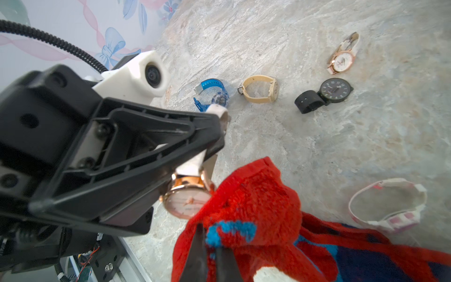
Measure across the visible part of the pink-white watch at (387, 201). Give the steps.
Actual span ≈ 6.0 cm
Endpoints: (378, 230), (395, 178)
Span in pixels = sqrt((395 - 378)^2 + (230 - 178)^2) = 55 px
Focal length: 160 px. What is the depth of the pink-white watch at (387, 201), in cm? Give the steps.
Distance from the camera = focal length * actual span / span in pixels = 160 * 6.0 / 55 = 17.5 cm
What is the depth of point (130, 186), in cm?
7.2
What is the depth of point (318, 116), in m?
0.250
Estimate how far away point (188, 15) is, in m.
0.529
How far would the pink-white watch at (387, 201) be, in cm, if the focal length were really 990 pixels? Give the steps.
Distance from the camera = focal length * actual span / span in pixels = 990 * 6.0 / 55 = 108.0 cm
